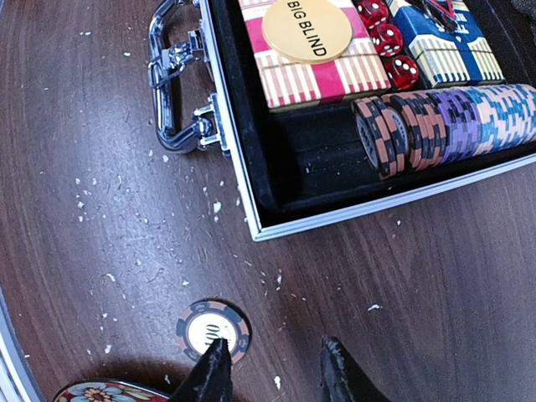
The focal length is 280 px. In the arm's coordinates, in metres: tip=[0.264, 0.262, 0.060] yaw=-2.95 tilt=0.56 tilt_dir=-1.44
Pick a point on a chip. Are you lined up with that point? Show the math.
Chip: at (209, 320)
Spot straight below the gripper: (273, 315)
Gap right in the image ≈ -0.034 m
Gap up in the image ≈ -0.003 m
Image right, in the arm's axes = (cos(yaw), sin(yaw)) = (cos(-2.95), sin(-2.95)) = (-0.982, -0.190)
Image up, in the arm's axes = (-sin(yaw), cos(yaw)) = (0.190, -0.982)
Move = gap right · image right + gap up · image up = -0.034 · (-0.982, -0.190) + (-0.003) · (0.190, -0.982) = (0.033, 0.009) m
New position = tip + move = (0.264, 0.262) + (0.033, 0.009) = (0.297, 0.271) m
Distance to move = √(0.033² + 0.009²) = 0.034 m
Lined up (within 0.02 m)? 0.034 ≥ 0.02, so no
